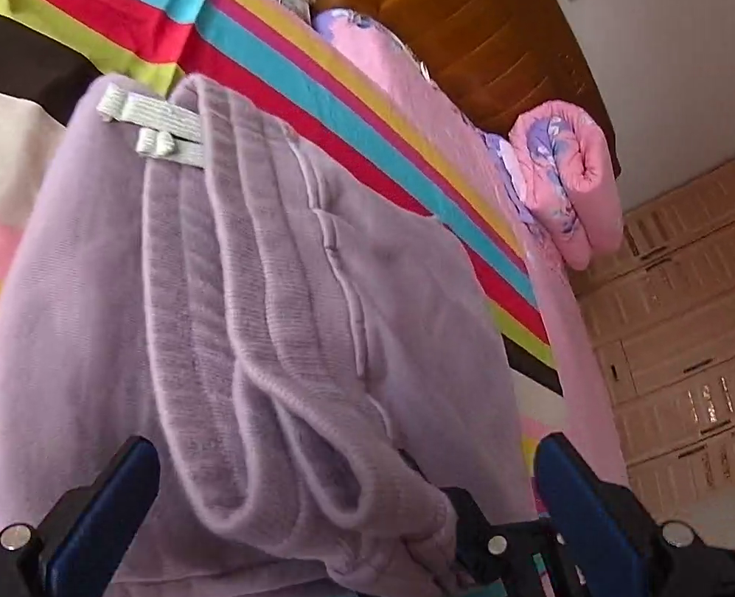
how far away is the surface at column 514, row 144 from the camera in this shot
Give it in mm. Just the number.
Answer: 1670
The surface at column 232, row 567 and the surface at column 75, row 396: which of them is farther from the lens?
Answer: surface at column 232, row 567
Estimate the camera's range to the surface at column 82, row 3. Give it in mm. Just the number.
Answer: 194
Judging from the image, how far is the surface at column 75, row 396 from the surface at column 94, row 44, in mm? Just the number.
Answer: 201
